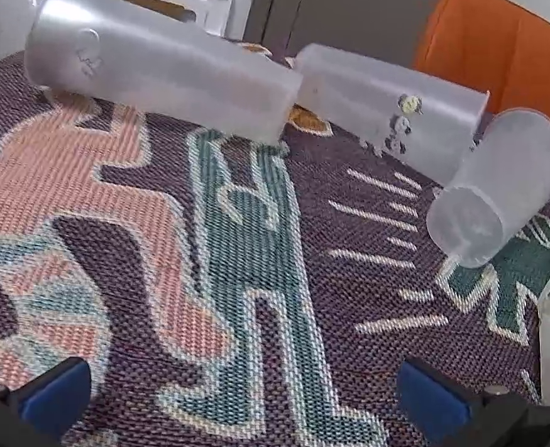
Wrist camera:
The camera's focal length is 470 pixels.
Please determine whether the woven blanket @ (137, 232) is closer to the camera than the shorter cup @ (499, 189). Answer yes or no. Yes
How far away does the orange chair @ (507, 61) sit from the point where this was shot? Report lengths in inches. 29.7 in
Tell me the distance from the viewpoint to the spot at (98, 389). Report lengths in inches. 6.0 in
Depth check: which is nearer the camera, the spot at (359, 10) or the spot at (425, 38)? The spot at (425, 38)
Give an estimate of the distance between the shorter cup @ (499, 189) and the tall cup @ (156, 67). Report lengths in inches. 8.9 in
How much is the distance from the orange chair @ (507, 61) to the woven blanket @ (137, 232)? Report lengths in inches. 31.2 in
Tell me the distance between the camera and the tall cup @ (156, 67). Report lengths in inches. 11.0 in
